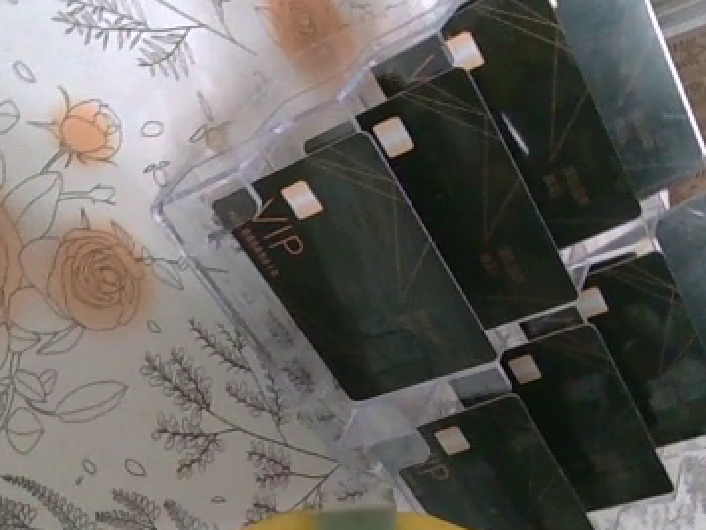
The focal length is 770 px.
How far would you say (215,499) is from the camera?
0.690ft

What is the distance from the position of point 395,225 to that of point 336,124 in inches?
1.32

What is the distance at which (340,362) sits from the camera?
251mm

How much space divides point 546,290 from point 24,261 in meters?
0.154

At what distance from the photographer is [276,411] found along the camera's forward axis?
0.776 feet

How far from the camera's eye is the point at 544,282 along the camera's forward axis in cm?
24.5

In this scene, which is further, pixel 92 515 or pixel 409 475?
pixel 409 475

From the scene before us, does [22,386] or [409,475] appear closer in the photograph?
[22,386]

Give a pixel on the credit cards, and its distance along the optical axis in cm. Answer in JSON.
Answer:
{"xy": [375, 286], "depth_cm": 23.3}

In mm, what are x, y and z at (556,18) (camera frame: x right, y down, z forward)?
(58, -70, 220)

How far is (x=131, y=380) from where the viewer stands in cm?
19.7

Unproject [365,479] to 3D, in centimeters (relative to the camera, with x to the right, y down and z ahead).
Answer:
(0.4, 7.3, 26.5)

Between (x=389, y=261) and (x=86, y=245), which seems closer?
(x=86, y=245)

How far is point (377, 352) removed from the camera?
246mm

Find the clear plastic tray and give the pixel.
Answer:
(195, 179)

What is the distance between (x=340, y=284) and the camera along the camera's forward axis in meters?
0.235

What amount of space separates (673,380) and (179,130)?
19.1 centimetres

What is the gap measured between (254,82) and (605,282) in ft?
0.448

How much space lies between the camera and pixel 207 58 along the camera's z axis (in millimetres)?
244
